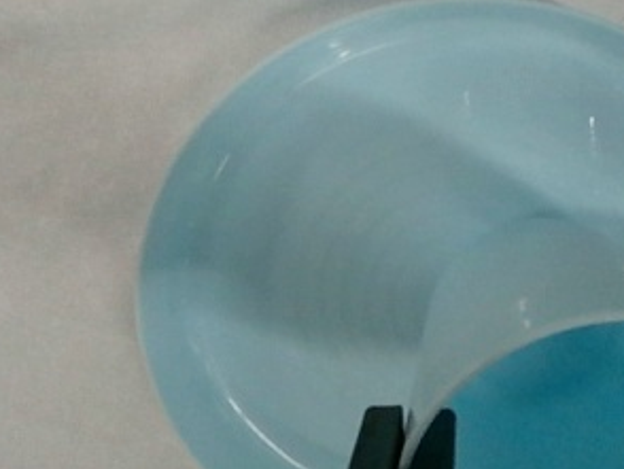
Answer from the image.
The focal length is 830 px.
### In this image, is the spot at pixel (x=334, y=346) over 40 centimetres away from the camera? True or false?
False

### Report the depth value at the spot at pixel (x=480, y=13). Use a full sentence.
The z-distance from the camera to the spot at pixel (x=480, y=13) is 21.0 centimetres.

### What's the distance to the spot at pixel (x=43, y=257) from the camera position? Use a full sentence.
Looking through the camera, the spot at pixel (x=43, y=257) is about 26.4 centimetres away.

### Depth to the spot at pixel (x=24, y=380), please. Use a full sentence.
From the lens, the spot at pixel (x=24, y=380) is about 28.4 centimetres away.

### What is the direct line distance between the spot at pixel (x=117, y=387) and the spot at pixel (x=334, y=346)? Use a full sentence.
The 3D distance between the spot at pixel (x=117, y=387) and the spot at pixel (x=334, y=346) comes to 7.3 centimetres.

### How far off is the spot at pixel (x=117, y=387) from whoever took this picture? Use a full sentence.
From where the picture was taken, the spot at pixel (x=117, y=387) is about 27.9 centimetres away.

